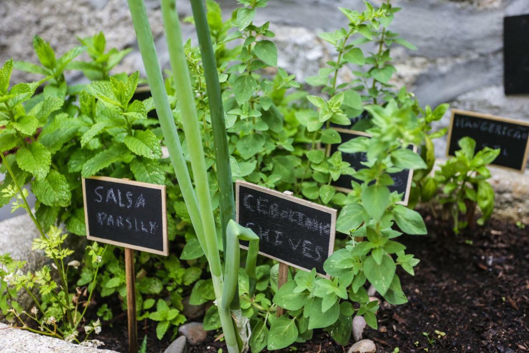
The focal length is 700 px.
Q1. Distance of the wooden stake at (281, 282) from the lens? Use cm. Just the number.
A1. 69.7

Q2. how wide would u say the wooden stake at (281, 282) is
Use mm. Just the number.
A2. 8

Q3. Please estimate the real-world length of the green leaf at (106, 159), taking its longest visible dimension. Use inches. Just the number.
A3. 2.1

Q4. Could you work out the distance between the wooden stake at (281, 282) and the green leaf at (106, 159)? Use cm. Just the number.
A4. 21.5

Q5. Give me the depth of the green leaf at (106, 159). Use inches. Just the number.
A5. 27.8

